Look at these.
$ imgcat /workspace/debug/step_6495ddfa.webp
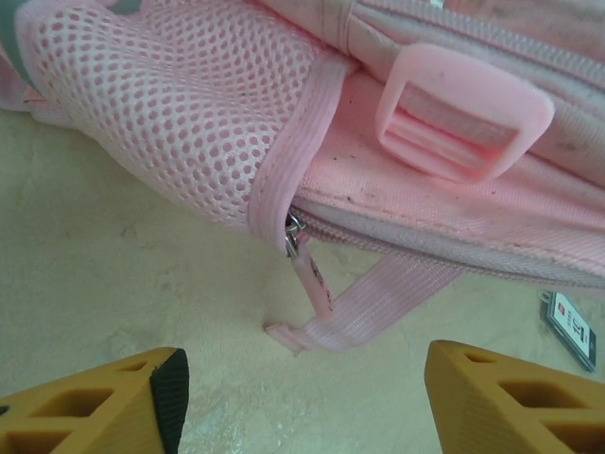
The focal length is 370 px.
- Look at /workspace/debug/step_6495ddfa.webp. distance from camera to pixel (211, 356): 194 millimeters.
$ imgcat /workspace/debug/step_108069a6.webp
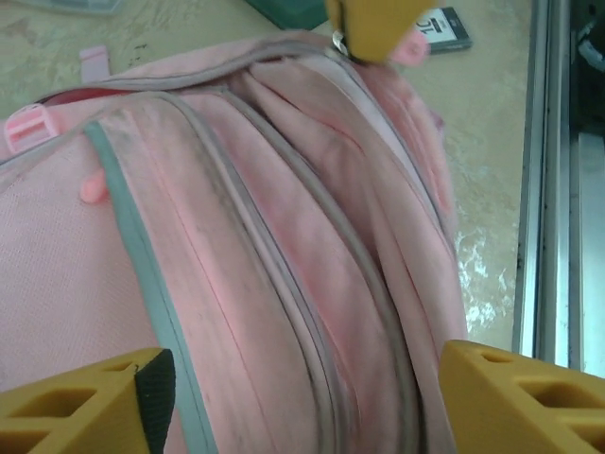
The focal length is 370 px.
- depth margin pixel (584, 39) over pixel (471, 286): 74 millimeters.
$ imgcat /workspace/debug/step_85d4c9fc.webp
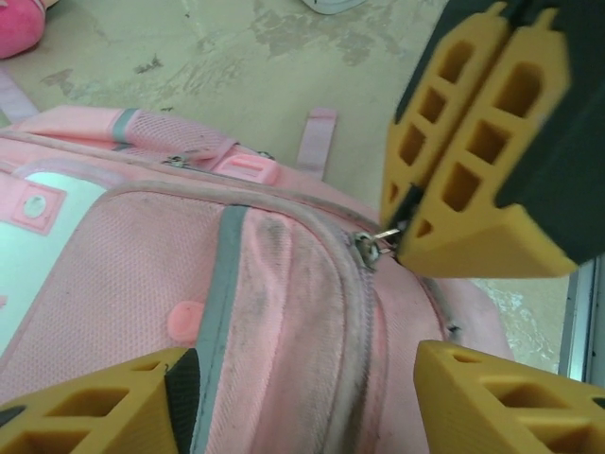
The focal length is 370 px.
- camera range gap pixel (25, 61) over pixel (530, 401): 335 millimeters.
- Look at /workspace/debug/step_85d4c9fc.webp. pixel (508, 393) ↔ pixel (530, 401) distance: 4 millimeters.
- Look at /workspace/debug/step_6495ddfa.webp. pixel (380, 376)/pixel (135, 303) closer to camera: Pixel (135, 303).
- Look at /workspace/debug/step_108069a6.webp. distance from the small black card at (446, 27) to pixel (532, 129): 133 millimeters.
